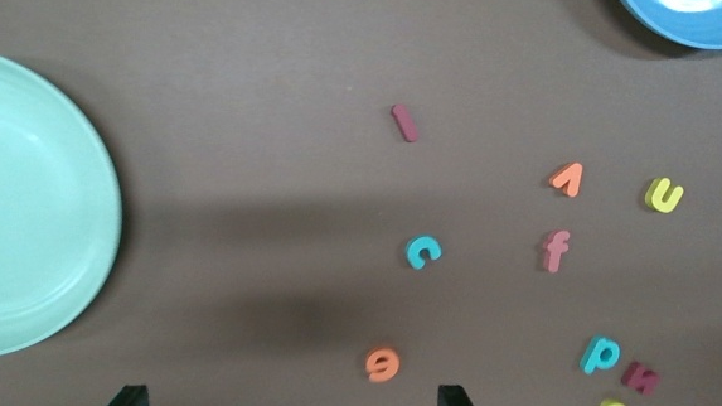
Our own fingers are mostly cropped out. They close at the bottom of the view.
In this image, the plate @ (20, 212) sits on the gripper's left.
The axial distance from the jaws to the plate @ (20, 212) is 6.3 in.
